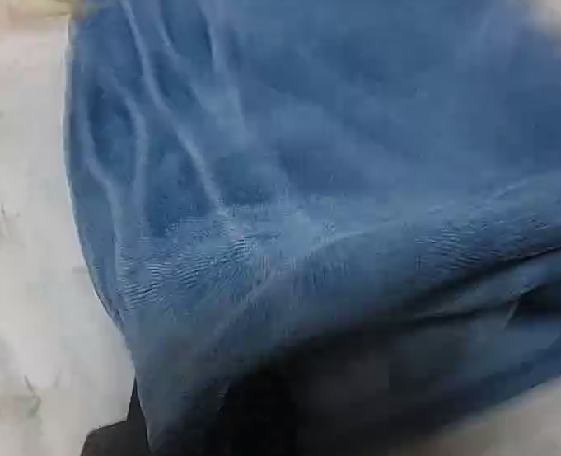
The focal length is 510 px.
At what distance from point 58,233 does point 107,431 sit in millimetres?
93

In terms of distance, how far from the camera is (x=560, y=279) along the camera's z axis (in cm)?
10.8

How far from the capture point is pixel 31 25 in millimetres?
310

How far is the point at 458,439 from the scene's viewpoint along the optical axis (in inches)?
4.71

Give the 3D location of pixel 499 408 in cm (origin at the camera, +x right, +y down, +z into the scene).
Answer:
(6.2, 4.8, 12.5)

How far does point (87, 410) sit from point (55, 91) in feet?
0.58

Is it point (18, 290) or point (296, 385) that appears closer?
point (296, 385)

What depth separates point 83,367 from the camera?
127mm

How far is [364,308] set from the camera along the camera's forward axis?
0.09 meters

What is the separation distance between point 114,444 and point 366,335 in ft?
0.17

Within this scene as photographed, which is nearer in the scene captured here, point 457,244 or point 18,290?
point 457,244

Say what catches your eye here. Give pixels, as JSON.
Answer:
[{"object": "folded blue jeans", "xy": [343, 185]}]

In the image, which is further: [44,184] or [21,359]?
[44,184]

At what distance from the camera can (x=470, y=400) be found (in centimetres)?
11.9

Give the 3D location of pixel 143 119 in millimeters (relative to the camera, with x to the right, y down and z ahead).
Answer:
(-36, -30, 132)

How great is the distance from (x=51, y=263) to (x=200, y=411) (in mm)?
90

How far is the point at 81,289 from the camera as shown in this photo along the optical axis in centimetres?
14.5

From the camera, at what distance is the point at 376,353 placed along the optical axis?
10.0cm
